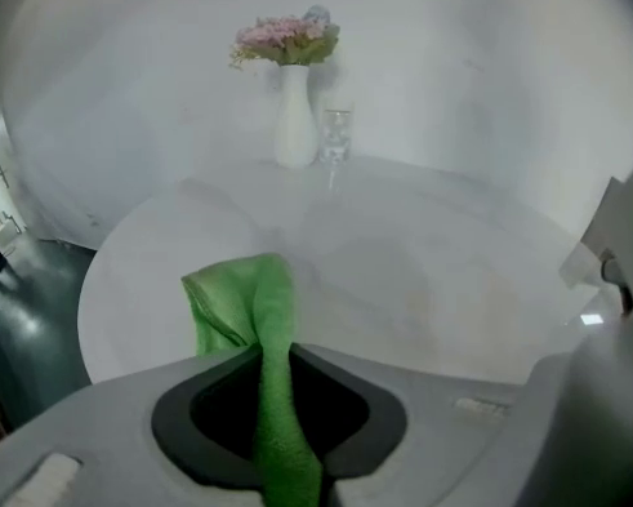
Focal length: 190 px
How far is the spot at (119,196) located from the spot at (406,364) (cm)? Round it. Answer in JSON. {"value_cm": 117}
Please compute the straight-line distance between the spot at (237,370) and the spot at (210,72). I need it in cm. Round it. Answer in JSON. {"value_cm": 68}
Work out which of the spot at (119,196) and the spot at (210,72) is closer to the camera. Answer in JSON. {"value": "spot at (210,72)"}
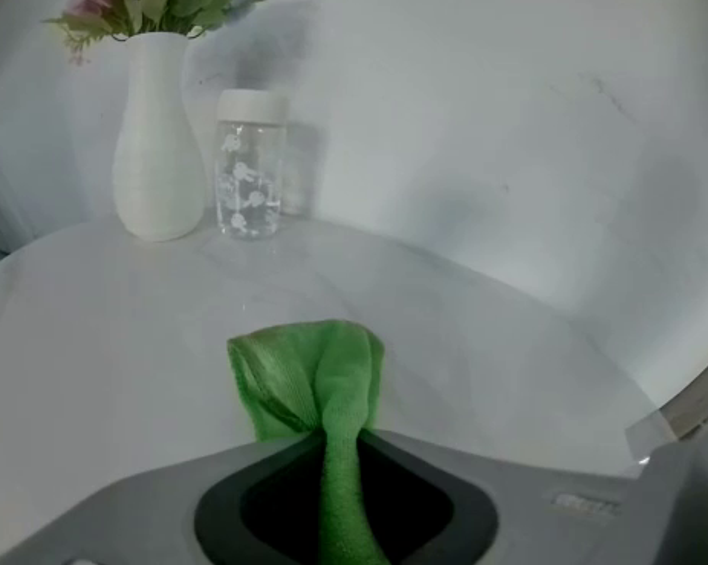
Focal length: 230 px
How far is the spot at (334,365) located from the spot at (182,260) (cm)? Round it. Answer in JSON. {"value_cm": 18}
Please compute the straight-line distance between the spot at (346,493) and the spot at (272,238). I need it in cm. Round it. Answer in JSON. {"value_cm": 24}
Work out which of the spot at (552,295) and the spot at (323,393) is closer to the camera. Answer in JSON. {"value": "spot at (323,393)"}
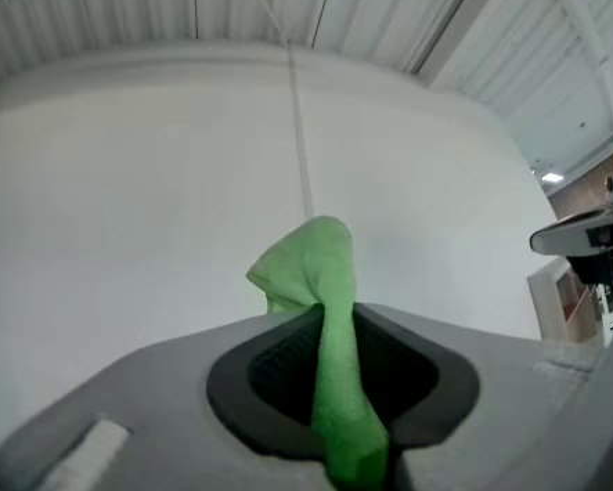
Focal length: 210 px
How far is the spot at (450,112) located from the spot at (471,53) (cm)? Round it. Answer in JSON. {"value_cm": 64}
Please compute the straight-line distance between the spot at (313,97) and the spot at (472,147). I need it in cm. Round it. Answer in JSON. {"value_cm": 103}
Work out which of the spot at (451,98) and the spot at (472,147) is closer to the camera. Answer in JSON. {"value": "spot at (472,147)"}
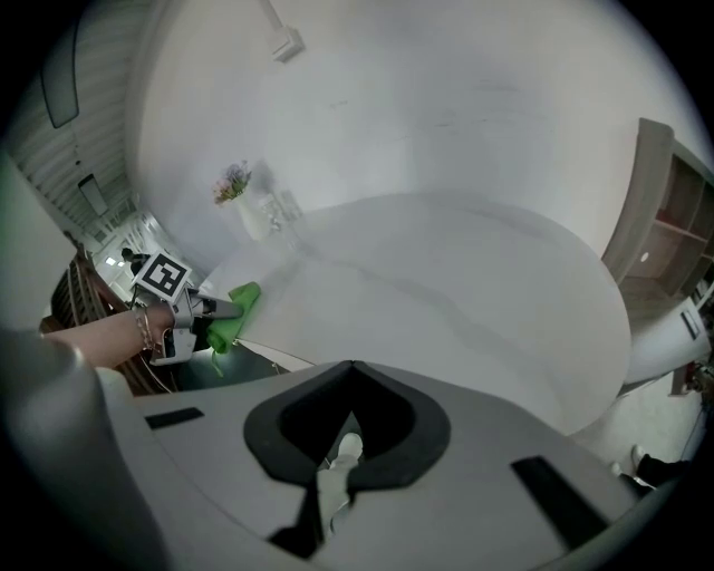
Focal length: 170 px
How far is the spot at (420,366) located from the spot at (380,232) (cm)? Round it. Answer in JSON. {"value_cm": 28}
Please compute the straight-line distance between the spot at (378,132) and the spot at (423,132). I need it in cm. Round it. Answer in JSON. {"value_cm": 12}
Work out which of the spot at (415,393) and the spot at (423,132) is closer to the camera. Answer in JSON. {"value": "spot at (415,393)"}
